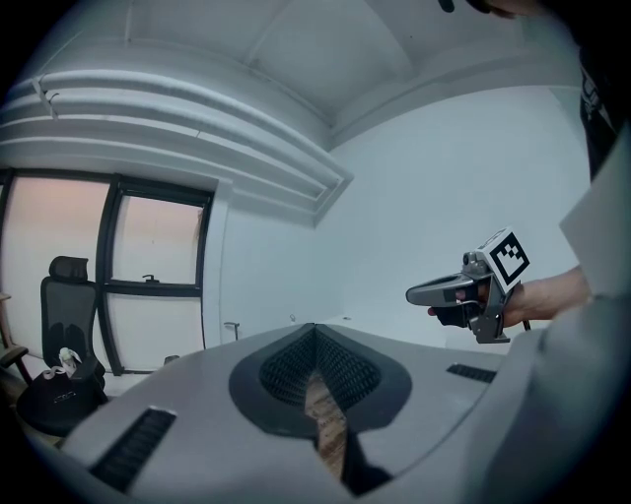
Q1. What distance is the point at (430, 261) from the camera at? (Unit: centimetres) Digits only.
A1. 79.9

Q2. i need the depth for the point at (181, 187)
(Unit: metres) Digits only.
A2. 0.977

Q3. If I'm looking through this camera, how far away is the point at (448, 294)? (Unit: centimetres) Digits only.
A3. 16.5

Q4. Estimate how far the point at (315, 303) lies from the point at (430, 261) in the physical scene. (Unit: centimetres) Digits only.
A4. 113.5

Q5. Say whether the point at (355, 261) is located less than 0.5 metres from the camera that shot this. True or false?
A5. false

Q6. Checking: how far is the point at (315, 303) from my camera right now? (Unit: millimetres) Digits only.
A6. 1533

